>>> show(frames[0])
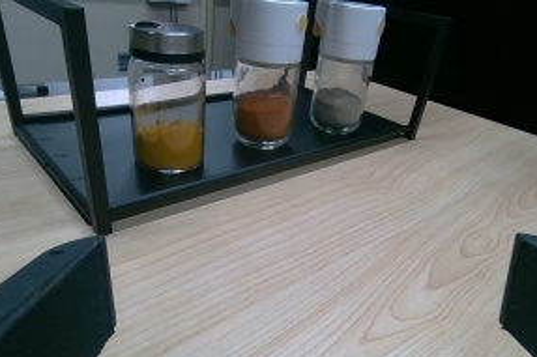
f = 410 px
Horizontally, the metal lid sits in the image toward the left.
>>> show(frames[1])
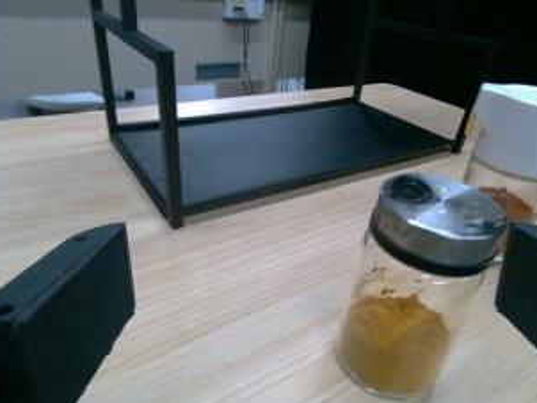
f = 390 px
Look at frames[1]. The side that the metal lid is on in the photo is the right.
